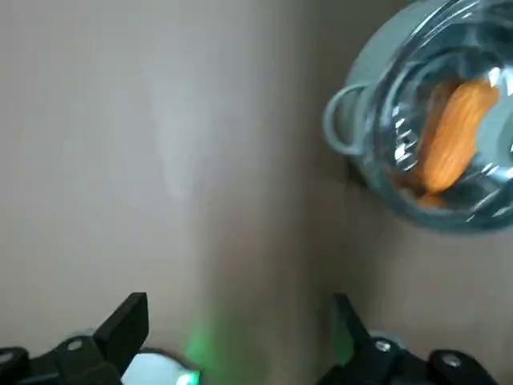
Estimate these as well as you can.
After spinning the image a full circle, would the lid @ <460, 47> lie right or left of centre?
Right.
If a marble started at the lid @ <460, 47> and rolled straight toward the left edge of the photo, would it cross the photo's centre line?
Yes.
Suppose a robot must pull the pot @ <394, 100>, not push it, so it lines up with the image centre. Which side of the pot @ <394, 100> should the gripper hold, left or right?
Left.
